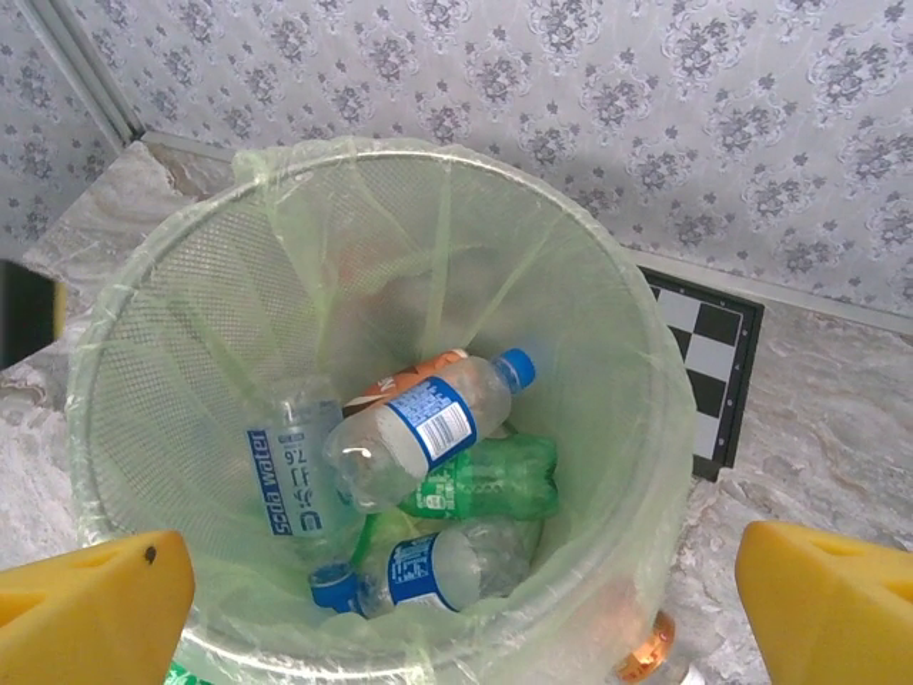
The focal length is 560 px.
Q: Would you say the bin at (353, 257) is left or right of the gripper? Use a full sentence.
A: For alignment with the bin at (353, 257), the direction of travel is left.
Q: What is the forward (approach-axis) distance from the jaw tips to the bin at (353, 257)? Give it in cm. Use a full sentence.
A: The remaining forward travel before the fingers are even with the bin at (353, 257) is 28.7 centimeters.
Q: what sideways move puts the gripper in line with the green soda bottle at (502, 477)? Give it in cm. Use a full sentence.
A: To be in line with the green soda bottle at (502, 477), the fingertips should slide 3.1 centimeters to the right.
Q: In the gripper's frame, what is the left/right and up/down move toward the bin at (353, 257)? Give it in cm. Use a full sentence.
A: The in-plane displacement from the gripper axis to the bin at (353, 257) amounts to 6.9 centimeters to the left and 3.4 centimeters down.
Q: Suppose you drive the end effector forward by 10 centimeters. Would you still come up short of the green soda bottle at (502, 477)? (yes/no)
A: Yes
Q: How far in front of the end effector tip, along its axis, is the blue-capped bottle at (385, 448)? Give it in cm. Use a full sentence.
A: Moving straight along its axis, the tool tip reaches the level of the blue-capped bottle at (385, 448) after 20.9 centimeters.
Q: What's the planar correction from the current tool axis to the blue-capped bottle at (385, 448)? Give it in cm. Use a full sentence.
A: To line the gripper up with the blue-capped bottle at (385, 448) in its own frame, it should move 4.4 centimeters to the left and 13.0 centimeters down.
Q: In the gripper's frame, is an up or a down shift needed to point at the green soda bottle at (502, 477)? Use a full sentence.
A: In the gripper frame, the vertical direction toward the green soda bottle at (502, 477) is down.
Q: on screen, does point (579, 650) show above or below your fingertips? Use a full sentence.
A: Point (579, 650) appears below the fingertips in the photo.
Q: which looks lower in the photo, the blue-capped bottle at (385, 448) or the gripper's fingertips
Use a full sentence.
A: The gripper's fingertips are lower in the photo.
